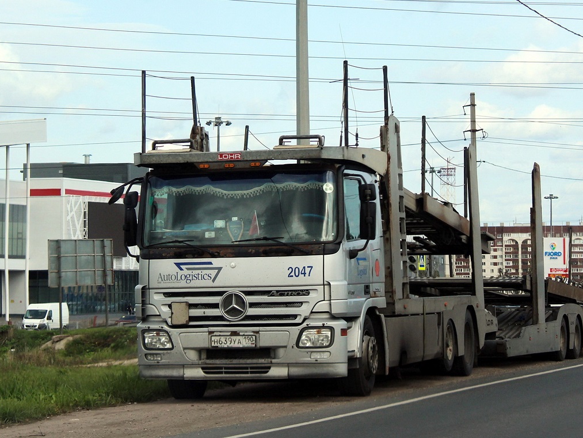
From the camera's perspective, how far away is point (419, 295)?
52.7ft

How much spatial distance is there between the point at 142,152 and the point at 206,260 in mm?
1633

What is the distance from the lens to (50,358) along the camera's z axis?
21269 mm

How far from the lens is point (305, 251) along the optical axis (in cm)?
1097

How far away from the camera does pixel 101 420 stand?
411 inches

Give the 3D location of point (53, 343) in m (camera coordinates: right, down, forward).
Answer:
(-8.14, 4.24, 32.57)

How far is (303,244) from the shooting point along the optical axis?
1100 centimetres

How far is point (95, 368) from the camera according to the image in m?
17.1

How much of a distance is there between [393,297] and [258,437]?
4599mm

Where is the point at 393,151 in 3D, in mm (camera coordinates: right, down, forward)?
(1416, -932, 13143)

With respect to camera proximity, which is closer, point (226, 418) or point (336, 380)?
point (226, 418)

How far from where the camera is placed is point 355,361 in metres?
11.5

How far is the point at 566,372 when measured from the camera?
15.6m

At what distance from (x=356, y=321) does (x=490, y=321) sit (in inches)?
239

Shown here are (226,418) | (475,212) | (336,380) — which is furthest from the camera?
(475,212)

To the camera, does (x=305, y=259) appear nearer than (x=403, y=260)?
Yes

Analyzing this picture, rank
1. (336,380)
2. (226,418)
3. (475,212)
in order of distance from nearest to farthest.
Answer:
1. (226,418)
2. (336,380)
3. (475,212)

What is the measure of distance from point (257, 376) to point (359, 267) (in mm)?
1803

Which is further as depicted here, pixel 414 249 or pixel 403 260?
pixel 414 249

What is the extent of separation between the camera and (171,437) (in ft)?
29.3

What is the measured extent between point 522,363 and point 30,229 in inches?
2503

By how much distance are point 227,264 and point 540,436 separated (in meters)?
4.28

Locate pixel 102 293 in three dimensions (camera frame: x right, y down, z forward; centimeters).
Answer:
(-1561, 615, 7850)
